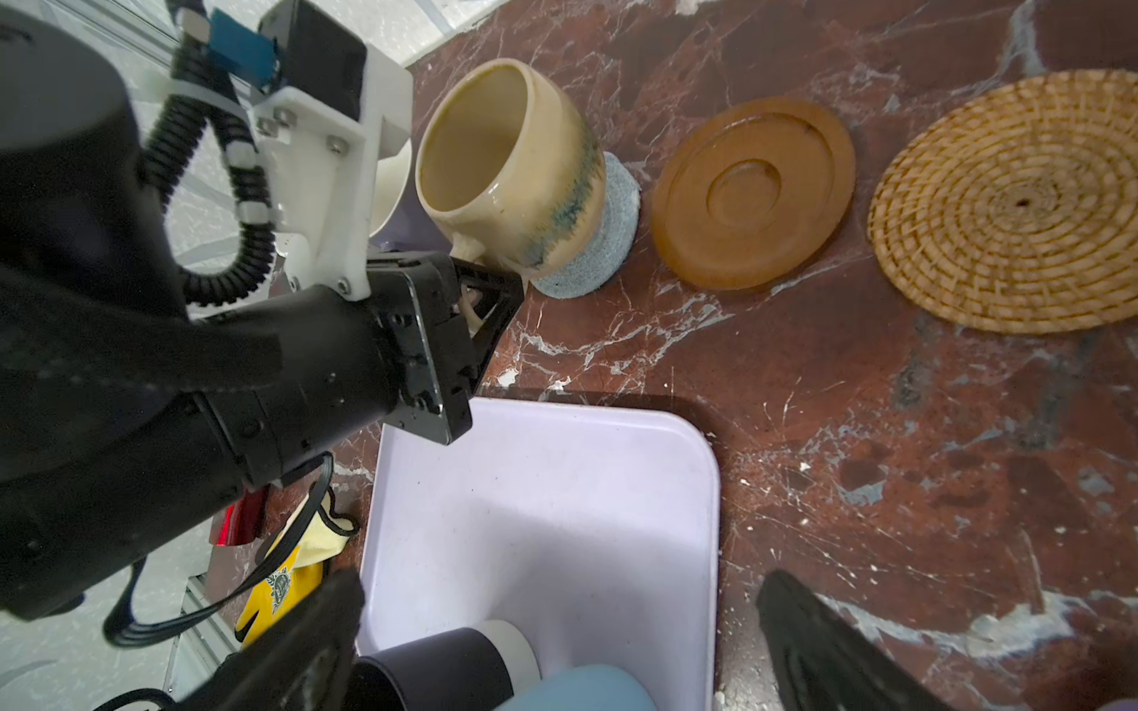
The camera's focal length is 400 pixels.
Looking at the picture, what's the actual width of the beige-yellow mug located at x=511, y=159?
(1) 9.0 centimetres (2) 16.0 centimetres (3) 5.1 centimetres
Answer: 1
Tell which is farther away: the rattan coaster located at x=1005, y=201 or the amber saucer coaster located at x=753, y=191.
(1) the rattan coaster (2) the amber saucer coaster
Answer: 2
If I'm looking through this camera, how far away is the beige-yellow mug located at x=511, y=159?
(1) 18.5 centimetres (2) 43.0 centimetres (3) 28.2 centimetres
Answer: 1
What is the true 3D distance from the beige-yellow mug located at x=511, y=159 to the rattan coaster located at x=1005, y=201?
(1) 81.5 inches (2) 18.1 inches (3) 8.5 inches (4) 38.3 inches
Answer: 3
